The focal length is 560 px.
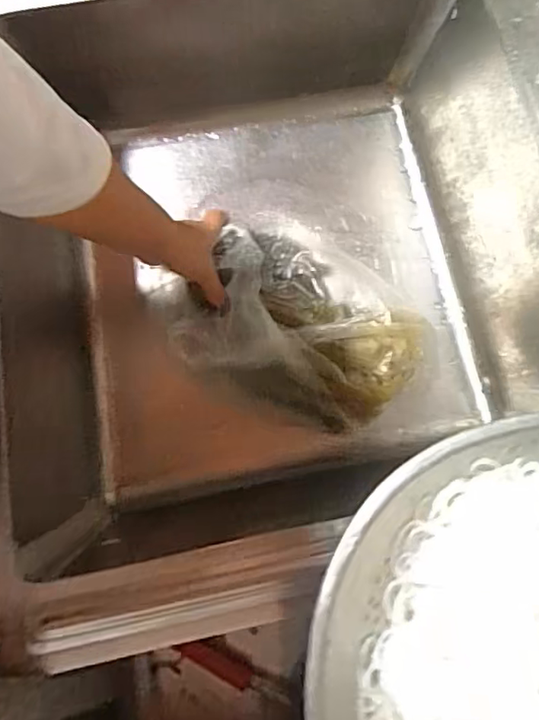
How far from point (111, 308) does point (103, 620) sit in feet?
1.93

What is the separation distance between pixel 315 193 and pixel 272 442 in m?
0.30

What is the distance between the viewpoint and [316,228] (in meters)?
0.67

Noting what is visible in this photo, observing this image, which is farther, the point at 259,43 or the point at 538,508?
the point at 259,43

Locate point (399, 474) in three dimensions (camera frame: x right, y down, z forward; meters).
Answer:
(0.073, 0.056, 0.347)

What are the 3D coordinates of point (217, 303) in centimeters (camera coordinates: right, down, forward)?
(-5.6, -7.1, 58.6)

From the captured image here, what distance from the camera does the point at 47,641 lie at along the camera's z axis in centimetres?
39.9

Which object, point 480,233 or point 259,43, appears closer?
point 259,43

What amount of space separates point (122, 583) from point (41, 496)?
240mm

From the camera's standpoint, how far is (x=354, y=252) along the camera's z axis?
0.65 metres

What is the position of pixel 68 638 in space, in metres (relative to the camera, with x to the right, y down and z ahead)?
(-0.128, 0.162, 0.401)

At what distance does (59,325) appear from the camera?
629 mm

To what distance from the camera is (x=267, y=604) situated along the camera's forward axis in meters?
0.41

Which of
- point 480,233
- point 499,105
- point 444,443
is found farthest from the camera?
point 480,233

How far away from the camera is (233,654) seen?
0.61 metres

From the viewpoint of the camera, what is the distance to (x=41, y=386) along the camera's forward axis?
62.9 centimetres

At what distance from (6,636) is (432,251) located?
54.0 centimetres

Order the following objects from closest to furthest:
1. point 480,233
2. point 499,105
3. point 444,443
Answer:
point 444,443 < point 499,105 < point 480,233

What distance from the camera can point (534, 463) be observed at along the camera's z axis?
37.5cm

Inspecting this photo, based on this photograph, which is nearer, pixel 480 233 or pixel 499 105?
pixel 499 105

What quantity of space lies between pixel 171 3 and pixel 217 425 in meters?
0.44

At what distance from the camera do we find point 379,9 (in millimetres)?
520

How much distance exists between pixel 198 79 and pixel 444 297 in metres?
0.38
